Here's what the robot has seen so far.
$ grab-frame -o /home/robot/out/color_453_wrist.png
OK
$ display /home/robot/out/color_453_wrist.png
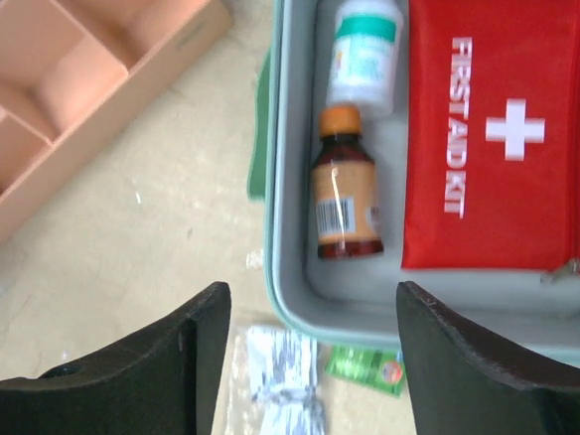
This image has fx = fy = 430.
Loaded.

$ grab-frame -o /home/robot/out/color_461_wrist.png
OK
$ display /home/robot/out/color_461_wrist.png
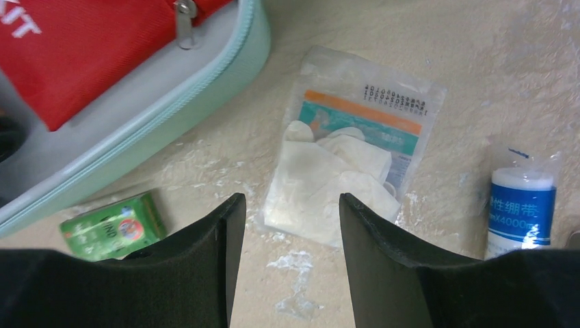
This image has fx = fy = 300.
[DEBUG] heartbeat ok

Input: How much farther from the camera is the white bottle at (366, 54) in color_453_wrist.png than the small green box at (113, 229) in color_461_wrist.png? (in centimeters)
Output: 7.9 centimeters
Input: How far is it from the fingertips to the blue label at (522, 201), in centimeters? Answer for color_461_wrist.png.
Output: 14.1 centimeters
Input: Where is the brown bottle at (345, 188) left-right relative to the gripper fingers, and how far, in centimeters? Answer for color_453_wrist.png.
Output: 2.0 centimeters to the right
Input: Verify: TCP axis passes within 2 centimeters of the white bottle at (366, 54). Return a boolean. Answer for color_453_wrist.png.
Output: false
